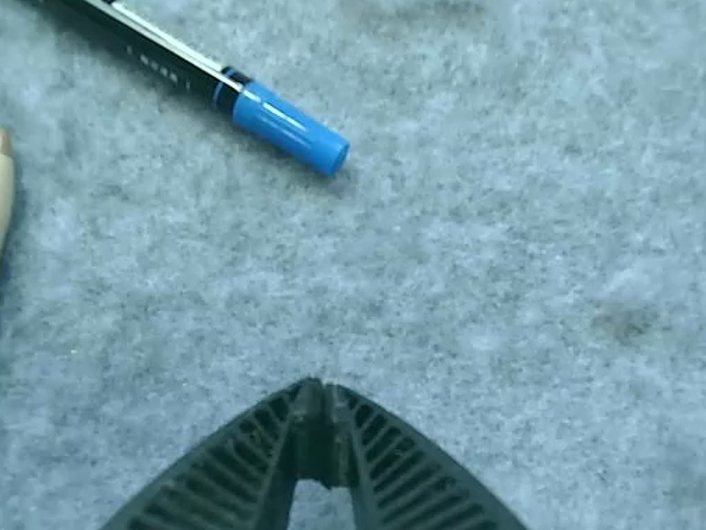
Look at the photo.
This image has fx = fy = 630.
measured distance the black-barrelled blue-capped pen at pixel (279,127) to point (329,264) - 3.1 centimeters
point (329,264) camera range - 14.0 centimeters
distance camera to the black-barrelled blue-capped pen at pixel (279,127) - 13.5 centimeters
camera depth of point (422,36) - 14.9 centimeters
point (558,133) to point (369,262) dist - 5.3 centimeters
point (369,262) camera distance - 14.0 centimeters
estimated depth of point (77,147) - 14.4 centimeters
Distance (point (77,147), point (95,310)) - 3.7 centimeters
